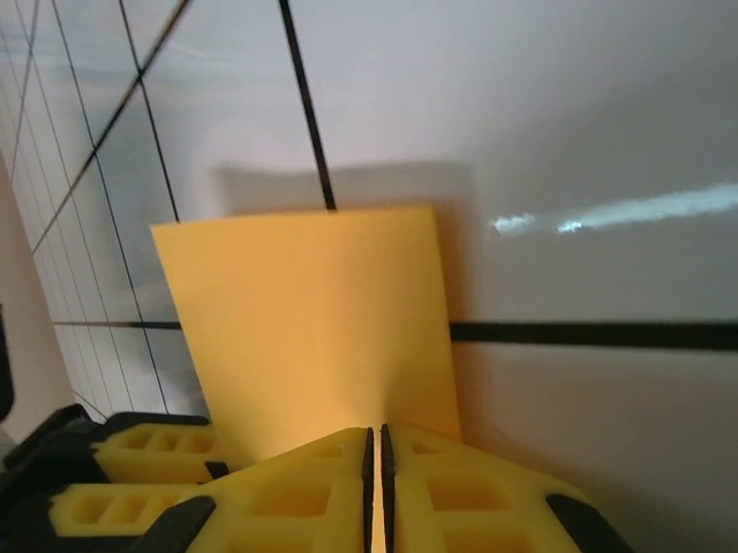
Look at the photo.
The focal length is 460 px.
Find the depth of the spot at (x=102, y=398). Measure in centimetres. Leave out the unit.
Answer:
45.6
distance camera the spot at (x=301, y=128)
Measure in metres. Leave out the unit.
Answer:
0.105
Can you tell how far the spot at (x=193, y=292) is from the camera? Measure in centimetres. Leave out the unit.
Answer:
13.6
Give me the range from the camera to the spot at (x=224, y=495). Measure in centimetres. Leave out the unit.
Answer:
6.4
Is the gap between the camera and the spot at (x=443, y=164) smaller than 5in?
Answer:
yes
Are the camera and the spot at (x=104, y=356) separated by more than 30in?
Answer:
no
